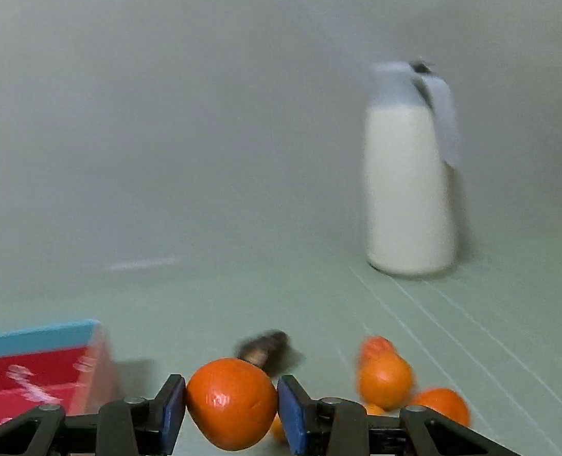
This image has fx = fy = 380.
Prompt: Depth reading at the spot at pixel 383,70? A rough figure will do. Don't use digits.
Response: forty-three centimetres

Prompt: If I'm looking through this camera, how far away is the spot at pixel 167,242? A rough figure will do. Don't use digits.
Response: fifty-five centimetres

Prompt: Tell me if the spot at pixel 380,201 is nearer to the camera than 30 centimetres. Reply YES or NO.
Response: NO

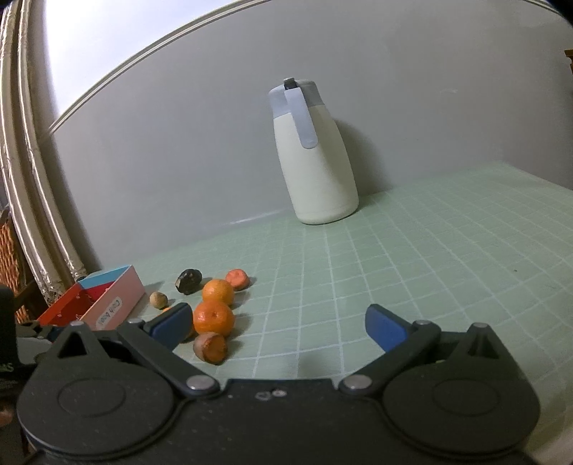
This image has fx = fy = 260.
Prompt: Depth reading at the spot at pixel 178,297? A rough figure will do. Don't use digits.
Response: thirty-nine centimetres

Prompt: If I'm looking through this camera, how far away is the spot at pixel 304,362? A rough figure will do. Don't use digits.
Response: twenty centimetres

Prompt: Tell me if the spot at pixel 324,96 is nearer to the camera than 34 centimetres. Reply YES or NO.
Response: NO

